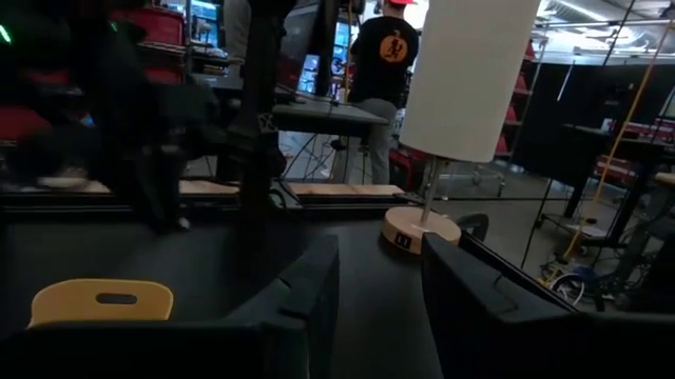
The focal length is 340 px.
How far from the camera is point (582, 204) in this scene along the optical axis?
316.6cm

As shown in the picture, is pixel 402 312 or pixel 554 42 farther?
pixel 554 42

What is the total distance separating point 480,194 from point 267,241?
351.0cm

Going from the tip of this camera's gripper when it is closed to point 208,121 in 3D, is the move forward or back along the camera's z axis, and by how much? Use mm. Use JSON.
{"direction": "forward", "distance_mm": 238}

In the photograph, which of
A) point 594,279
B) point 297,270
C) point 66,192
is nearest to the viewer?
point 297,270

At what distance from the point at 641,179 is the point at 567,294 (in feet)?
3.598

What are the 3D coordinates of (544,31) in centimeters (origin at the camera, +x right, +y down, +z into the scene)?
(236.1, -185.1, 393.3)

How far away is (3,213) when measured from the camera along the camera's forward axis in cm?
45.7

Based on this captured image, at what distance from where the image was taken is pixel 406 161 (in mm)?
3219

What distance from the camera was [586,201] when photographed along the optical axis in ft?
10.489

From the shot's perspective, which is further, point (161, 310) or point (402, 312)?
point (402, 312)

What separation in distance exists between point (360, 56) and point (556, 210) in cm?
256.1

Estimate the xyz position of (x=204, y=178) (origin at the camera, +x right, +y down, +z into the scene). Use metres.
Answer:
(-0.271, -0.025, 0.682)

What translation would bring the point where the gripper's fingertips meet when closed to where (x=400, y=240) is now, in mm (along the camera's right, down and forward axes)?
(90, 65, 469)

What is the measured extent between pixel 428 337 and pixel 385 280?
0.107 meters

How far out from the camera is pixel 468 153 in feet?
1.725

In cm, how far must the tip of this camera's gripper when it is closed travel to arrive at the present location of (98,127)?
28.3

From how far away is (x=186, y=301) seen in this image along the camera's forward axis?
37.8cm

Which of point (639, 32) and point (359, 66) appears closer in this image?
point (359, 66)

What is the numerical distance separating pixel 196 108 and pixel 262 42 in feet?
0.772

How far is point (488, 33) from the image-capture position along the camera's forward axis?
1.581 ft

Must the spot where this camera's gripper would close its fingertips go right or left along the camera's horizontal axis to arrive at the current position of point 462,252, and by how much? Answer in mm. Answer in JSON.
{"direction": "right", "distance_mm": 22}

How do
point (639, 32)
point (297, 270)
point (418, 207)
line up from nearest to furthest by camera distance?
point (297, 270)
point (418, 207)
point (639, 32)

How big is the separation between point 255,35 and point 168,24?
2.091m

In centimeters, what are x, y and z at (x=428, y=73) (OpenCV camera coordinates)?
(13.5, -18.0, 52.2)

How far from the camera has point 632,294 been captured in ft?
6.647

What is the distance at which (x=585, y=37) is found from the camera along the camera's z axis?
374.6cm
